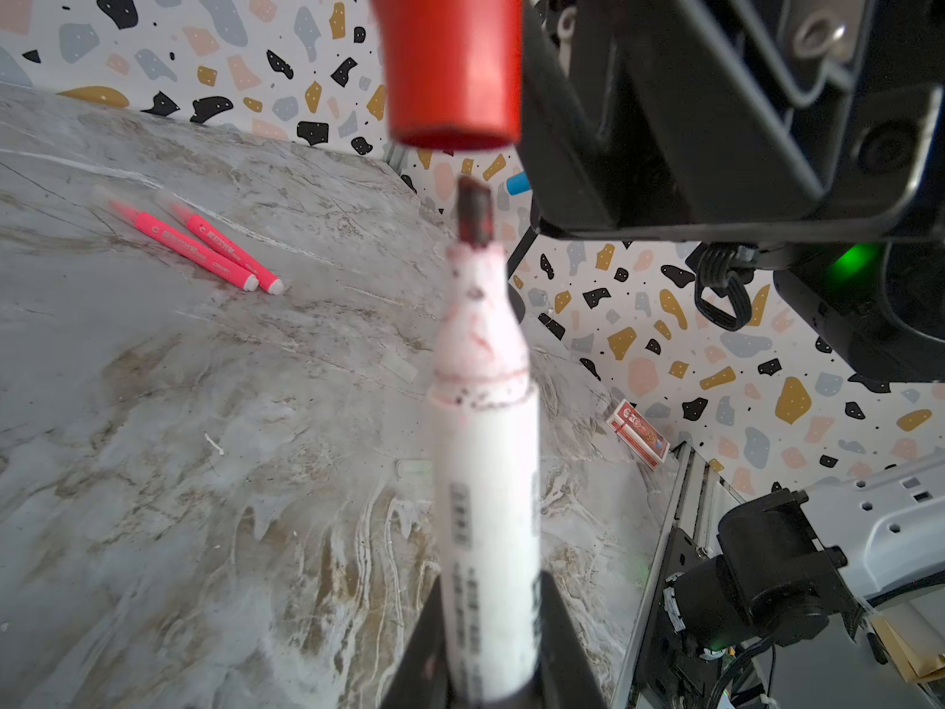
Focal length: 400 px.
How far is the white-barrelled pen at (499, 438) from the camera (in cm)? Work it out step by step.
Real span ≈ 1.4 cm
Endpoints: (432, 442), (538, 436)
Span in the image = √((538 − 432)² + (442 − 436)²) = 106 px
Distance = focal length × real span / span in the image = 400 × 1.4 / 106 = 5.3 cm
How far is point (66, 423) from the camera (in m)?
0.223
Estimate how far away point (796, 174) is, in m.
0.068
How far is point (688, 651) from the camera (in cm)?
35.0
